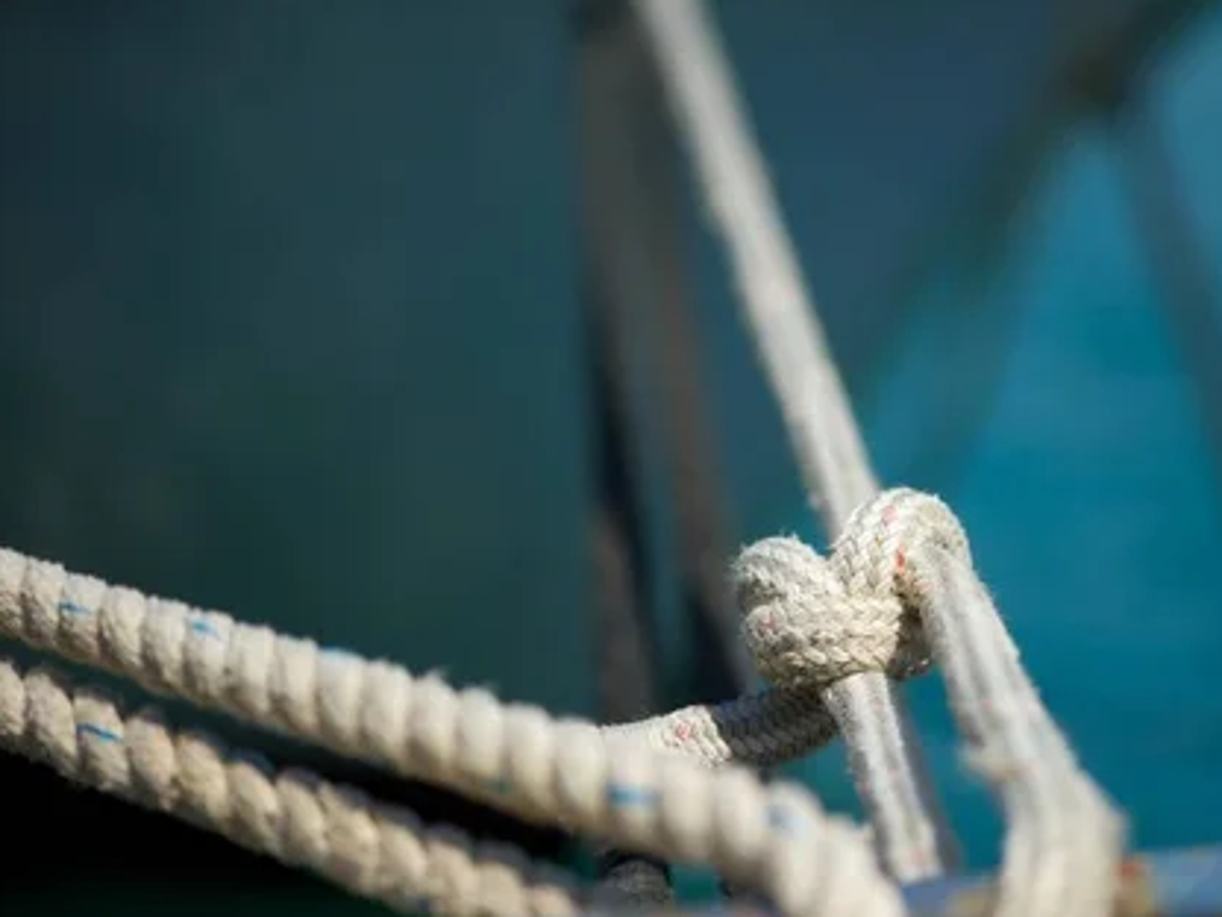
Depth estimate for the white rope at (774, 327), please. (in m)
About 0.918 metres

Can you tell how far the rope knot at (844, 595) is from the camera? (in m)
About 0.669 metres

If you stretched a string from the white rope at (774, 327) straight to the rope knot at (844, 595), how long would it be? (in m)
About 0.262 metres

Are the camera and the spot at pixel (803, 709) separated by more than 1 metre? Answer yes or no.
No

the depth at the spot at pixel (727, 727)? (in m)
About 0.667 metres

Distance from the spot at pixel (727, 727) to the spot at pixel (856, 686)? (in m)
About 0.034 metres

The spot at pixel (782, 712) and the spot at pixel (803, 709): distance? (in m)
About 0.005 metres

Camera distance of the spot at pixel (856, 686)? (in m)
About 0.666 metres

